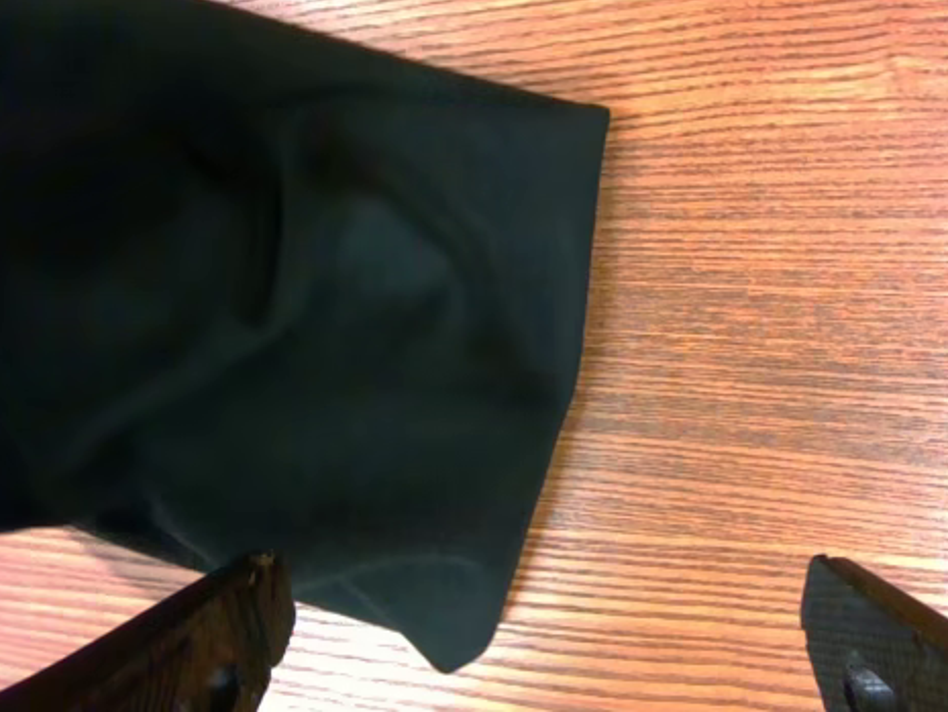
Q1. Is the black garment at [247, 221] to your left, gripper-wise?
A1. Yes

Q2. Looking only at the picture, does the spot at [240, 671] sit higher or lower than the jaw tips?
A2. Lower

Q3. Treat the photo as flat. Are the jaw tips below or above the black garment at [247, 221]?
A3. Below

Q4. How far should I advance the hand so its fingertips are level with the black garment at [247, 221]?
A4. About 12.5 centimetres

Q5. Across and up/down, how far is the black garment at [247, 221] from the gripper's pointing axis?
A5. Left 9.1 centimetres; up 2.2 centimetres

